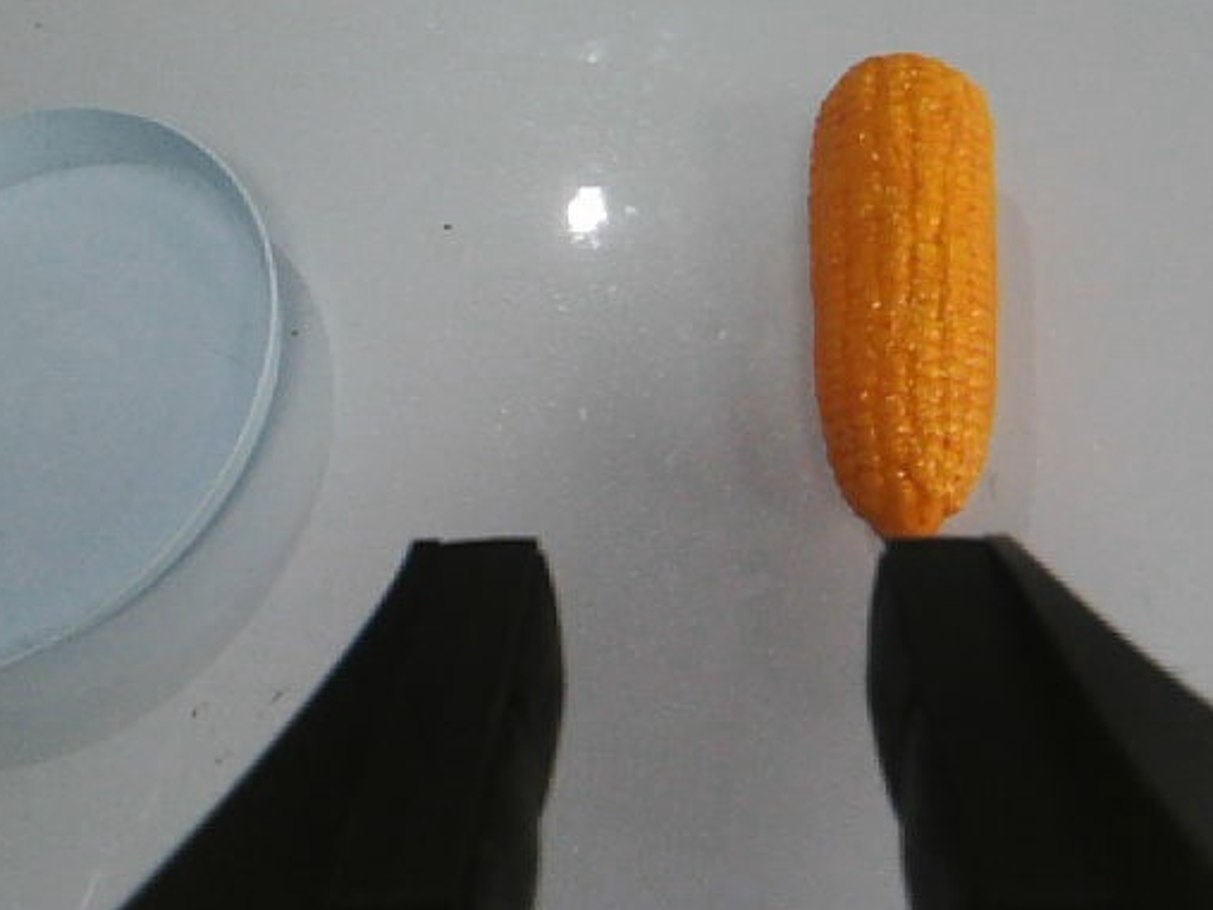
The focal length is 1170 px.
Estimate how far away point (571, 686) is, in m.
0.31
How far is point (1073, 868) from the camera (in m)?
0.07
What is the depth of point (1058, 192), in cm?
34.5
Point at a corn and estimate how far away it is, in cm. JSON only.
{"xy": [901, 165], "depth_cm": 30.6}
